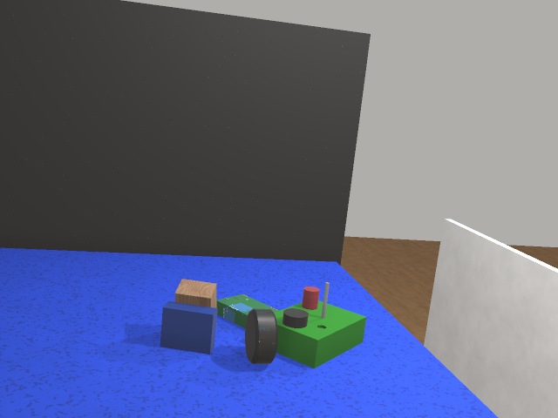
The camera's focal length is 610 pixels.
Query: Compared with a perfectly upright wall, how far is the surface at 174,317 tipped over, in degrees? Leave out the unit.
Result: 0
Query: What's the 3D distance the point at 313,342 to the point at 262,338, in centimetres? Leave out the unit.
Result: 9.0
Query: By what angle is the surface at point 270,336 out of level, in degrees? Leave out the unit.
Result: 67
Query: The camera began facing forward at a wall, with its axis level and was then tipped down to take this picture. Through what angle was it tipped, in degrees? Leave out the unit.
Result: 11
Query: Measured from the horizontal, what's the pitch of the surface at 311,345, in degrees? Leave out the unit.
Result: 90
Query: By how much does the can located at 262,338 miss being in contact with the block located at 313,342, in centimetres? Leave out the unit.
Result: 1.0
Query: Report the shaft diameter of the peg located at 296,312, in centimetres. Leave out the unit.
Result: 4.2
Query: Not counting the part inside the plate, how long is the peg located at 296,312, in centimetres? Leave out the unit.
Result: 1.8
